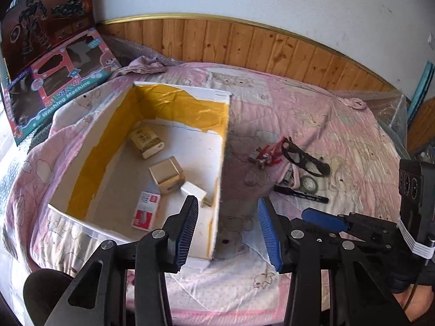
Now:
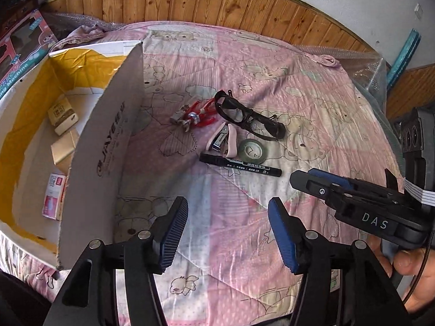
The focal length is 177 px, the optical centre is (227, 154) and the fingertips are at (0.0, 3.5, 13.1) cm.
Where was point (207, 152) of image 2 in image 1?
[278, 185]
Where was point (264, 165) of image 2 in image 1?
[317, 195]
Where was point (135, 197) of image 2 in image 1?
[228, 215]
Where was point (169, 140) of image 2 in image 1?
[250, 174]
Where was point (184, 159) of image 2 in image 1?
[264, 189]
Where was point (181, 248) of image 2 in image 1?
[263, 252]
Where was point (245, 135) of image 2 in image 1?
[302, 173]
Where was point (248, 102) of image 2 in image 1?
[302, 147]
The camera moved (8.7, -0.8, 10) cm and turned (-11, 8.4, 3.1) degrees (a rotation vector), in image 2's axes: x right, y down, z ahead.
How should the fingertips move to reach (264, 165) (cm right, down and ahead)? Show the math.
In image 1: (317, 195)
Lens distortion: too large to triangulate
Estimated depth ≈ 28.0 cm
Right of the camera = (x − centre x) × depth ÷ focal length = (264 − 227) × 28.0 ÷ 177 = 5.9 cm
Down from the camera = (y − centre y) × depth ÷ focal length = (165 − 154) × 28.0 ÷ 177 = 1.7 cm
From the fingertips = (right, down, depth) − fingertips = (5.9, 1.7, 28.0) − (0.0, 3.5, 13.1) = (5.9, -1.8, 14.9) cm
Would closing now pinch that exact spot? no
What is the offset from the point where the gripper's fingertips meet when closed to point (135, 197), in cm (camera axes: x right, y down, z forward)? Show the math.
In image 1: (228, 215)
Lens distortion: too large to triangulate
Estimated depth ≈ 21.4 cm
Right of the camera ≈ -12.6 cm
Down from the camera ≈ 5.8 cm
From the fingertips = (right, down, depth) − fingertips = (-12.6, 5.8, 21.4) − (0.0, 3.5, 13.1) = (-12.6, 2.3, 8.3) cm
Would closing now pinch that exact spot? no
